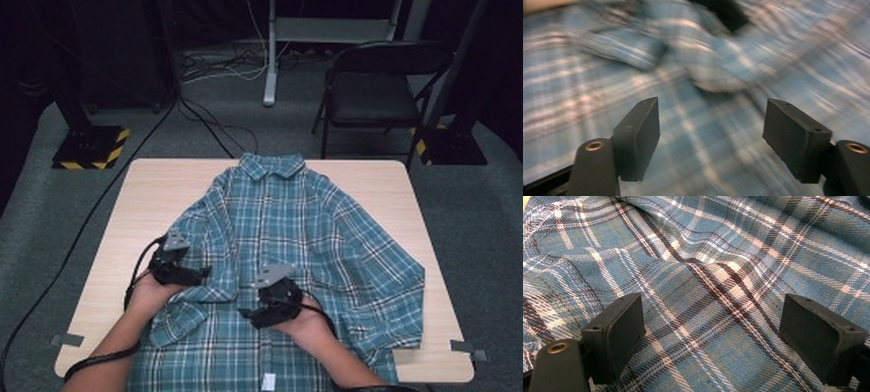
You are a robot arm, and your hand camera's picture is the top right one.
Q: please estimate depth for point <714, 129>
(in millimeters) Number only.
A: 130
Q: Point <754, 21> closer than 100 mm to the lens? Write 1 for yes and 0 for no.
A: 0
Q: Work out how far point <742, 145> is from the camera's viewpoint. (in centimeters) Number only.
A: 12.3
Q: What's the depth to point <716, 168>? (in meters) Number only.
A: 0.116
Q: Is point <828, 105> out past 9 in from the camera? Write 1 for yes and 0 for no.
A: 0
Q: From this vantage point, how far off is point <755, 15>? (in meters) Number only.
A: 0.196
